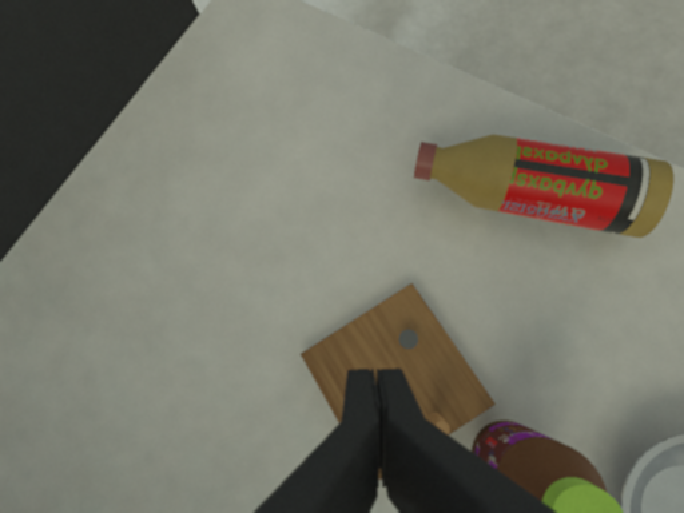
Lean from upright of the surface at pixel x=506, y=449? 0°.
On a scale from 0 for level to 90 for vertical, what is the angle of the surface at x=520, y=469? 64°.
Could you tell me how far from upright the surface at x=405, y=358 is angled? 90°.
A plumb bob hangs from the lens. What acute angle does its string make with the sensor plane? 73°.
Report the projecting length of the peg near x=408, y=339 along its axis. 0.4 inches.
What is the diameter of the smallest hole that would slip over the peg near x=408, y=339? 0.6 inches.
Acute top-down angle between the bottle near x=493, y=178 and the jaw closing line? 16°.
